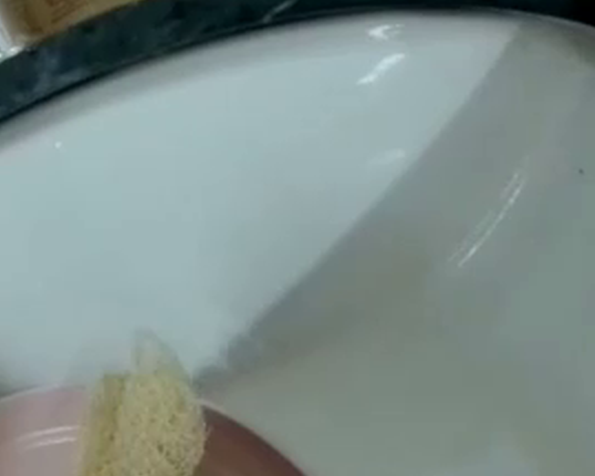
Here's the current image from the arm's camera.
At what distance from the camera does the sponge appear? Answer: Roughly 72 mm.
